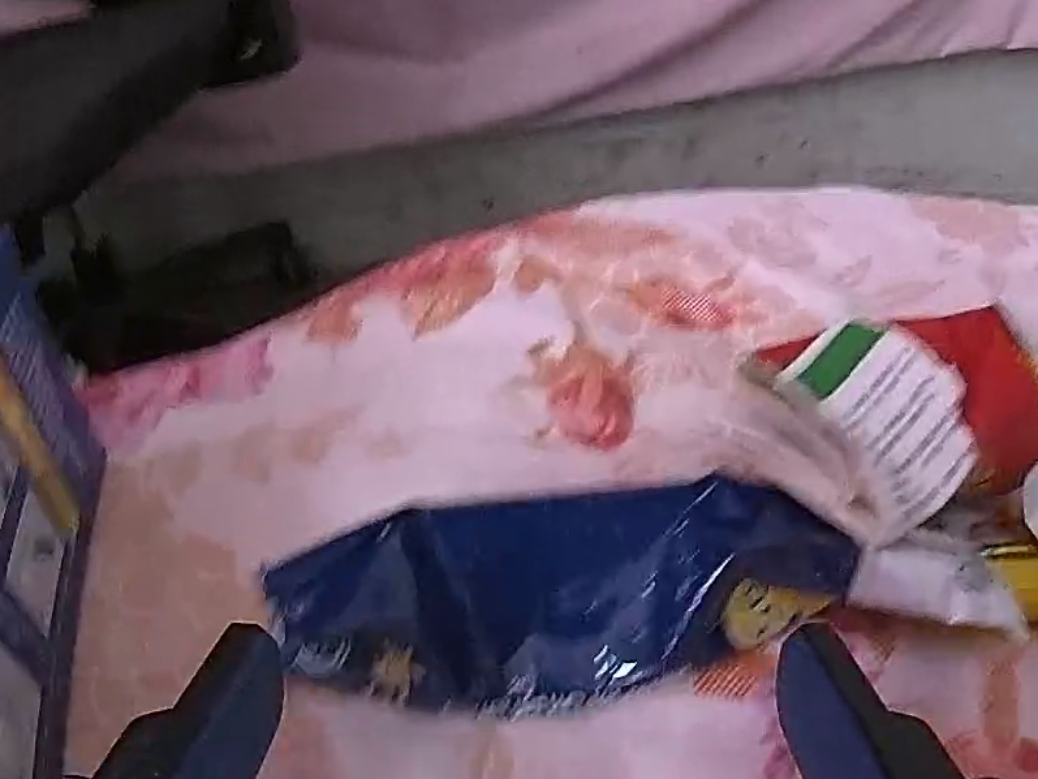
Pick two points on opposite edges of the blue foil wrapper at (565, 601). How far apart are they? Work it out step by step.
Physical size: about 3.8 cm
Edge pixels: (554, 497), (577, 704)
Apparent size = sqrt((577 - 554)^2 + (704 - 497)^2) = 208 px
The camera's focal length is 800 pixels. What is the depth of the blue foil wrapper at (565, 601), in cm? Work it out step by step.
Depth = focal length * physical size / apparent size = 800 * 3.8 / 208 = 14.6 cm
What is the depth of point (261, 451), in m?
0.196
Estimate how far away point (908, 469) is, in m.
0.158
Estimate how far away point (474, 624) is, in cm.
13.8
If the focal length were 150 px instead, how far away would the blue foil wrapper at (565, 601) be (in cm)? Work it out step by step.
Depth = focal length * physical size / apparent size = 150 * 3.8 / 208 = 2.7 cm
